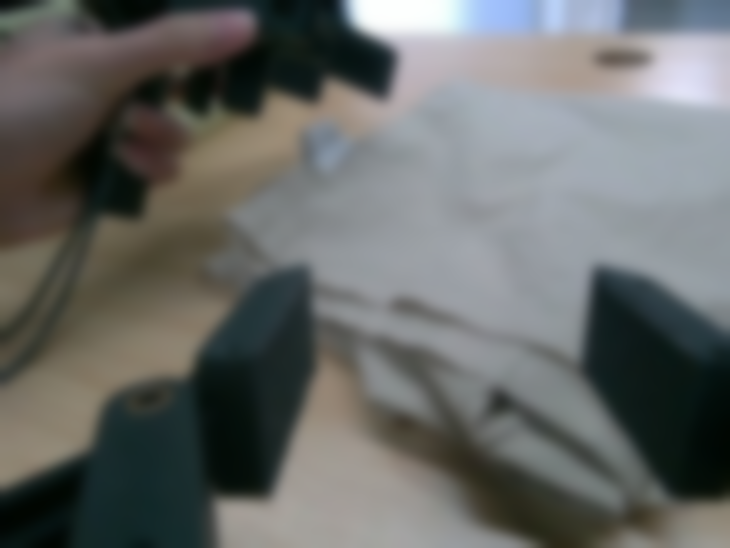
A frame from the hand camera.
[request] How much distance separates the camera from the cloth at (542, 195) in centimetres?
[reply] Its depth is about 20.3 cm.
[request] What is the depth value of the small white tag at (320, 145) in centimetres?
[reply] The camera is 24.2 cm from the small white tag at (320, 145).
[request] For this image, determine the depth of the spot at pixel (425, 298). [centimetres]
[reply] About 16.5 cm from the camera.
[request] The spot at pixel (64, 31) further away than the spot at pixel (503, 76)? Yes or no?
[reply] No.
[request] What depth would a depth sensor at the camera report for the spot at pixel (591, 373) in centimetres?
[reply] Roughly 10.1 cm.
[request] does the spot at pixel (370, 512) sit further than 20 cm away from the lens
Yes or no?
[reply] No.
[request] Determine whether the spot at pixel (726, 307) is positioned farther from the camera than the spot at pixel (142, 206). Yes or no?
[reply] No.
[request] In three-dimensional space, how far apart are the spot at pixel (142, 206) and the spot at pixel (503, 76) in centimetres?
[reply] Somewhere around 31.3 cm.
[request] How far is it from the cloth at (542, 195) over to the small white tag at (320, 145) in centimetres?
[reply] Somewhere around 10.7 cm.
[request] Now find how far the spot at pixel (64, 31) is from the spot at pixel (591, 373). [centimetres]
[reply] ~21.6 cm
